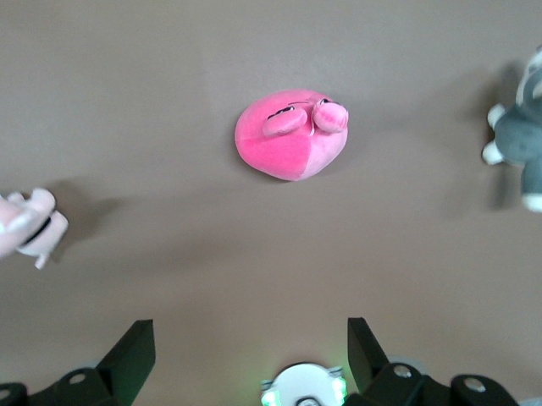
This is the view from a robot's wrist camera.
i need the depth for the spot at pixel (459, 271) About 71.6 centimetres.
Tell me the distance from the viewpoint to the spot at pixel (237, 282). The camera is 68.6 centimetres from the spot at pixel (237, 282).
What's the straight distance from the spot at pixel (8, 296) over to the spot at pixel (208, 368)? My estimate is 43.7 centimetres.
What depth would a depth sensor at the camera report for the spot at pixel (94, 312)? 67.9 centimetres from the camera.
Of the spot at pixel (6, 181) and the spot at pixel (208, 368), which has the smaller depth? It's the spot at pixel (6, 181).
